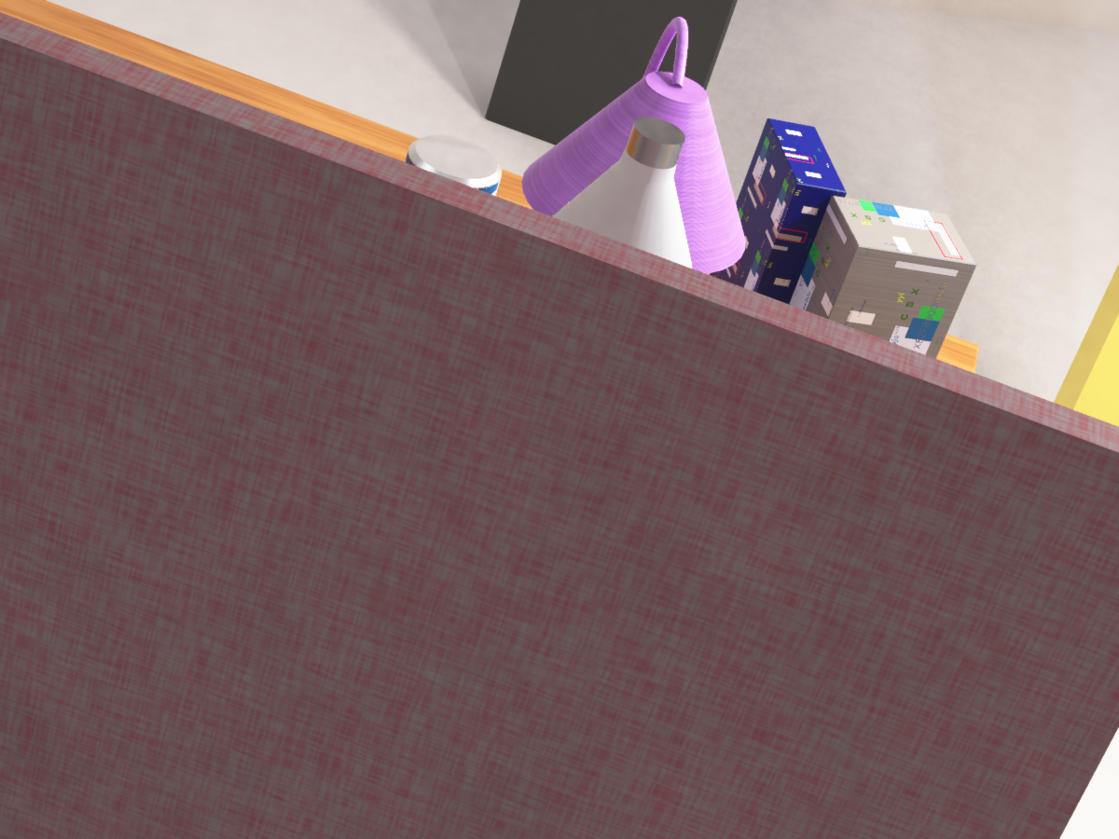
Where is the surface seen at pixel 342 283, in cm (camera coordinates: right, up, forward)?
(-8.6, 5.4, 101.8)

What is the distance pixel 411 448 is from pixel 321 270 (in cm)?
8.5

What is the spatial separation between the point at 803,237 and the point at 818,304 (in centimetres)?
5.2

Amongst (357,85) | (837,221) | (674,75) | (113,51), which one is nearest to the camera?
(674,75)

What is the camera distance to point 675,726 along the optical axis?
108.7 centimetres

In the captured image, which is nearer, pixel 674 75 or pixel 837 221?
pixel 674 75

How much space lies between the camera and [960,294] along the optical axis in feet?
5.741

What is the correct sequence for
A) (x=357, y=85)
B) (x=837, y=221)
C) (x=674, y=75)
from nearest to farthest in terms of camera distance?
(x=674, y=75) → (x=837, y=221) → (x=357, y=85)

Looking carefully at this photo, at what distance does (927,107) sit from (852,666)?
3.609m

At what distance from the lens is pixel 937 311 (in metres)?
1.755

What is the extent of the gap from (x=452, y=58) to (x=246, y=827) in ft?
10.194

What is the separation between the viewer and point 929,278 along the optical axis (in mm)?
1737

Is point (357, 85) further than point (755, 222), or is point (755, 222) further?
point (357, 85)

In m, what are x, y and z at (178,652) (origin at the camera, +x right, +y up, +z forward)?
(-0.168, -0.103, 1.128)

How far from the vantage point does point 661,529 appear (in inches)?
40.97

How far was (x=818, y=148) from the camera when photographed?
5.932 feet

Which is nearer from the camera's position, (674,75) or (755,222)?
(674,75)

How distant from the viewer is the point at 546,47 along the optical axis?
394.1cm

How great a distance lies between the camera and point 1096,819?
2985mm

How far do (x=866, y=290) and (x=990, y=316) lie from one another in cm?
227.8

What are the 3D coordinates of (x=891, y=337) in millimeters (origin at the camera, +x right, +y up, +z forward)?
(228, 56, 1761)

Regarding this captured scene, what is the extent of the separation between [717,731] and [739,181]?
3.070 m

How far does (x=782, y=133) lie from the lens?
181.2 centimetres
